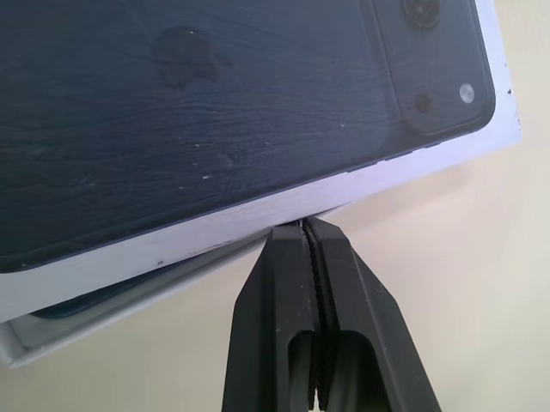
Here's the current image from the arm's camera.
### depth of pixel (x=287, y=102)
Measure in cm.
Maybe 9.1 cm.

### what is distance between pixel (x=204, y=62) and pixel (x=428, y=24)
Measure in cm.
About 7.8 cm.

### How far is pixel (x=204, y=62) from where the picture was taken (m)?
Approximately 0.083 m.

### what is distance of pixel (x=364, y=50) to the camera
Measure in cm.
I'd estimate 10.1 cm.

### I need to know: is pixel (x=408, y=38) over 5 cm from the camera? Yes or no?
Yes.

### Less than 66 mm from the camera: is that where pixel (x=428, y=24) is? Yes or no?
No.

